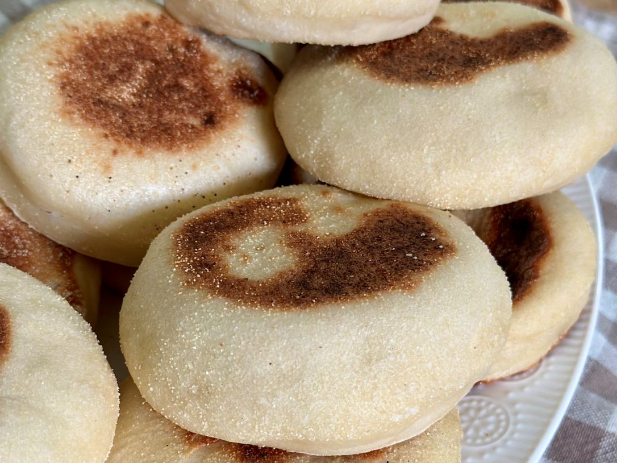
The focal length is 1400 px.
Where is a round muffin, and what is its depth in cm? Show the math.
Location: (313, 318)
Endpoints: (120, 329), (510, 310)
Apparent size = √((510 - 120)² + (329 - 310)²) = 390 px
Physical size ≈ 9.0 cm
Distance = focal length · physical size / apparent size = 1400 · 9.0 / 390 = 32.3 cm
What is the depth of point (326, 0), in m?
0.353
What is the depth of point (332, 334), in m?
0.315
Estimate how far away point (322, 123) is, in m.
0.360
